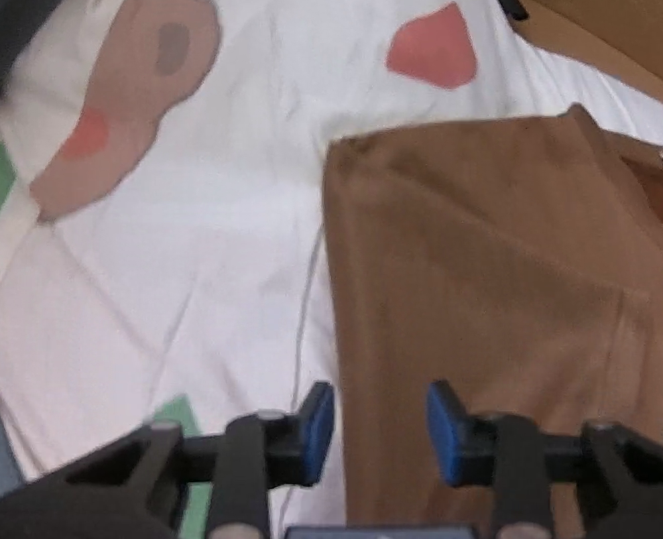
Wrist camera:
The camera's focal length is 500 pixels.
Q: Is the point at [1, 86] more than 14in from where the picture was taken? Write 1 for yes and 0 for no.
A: 0
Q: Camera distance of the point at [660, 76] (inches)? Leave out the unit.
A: 16.1
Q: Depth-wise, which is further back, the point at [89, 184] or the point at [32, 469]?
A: point at [89, 184]
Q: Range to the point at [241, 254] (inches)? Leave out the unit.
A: 8.8
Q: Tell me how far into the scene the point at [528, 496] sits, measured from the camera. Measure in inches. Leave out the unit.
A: 2.6
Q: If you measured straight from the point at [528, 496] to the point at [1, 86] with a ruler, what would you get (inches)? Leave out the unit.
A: 13.1
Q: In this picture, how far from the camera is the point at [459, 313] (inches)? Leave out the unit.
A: 8.8
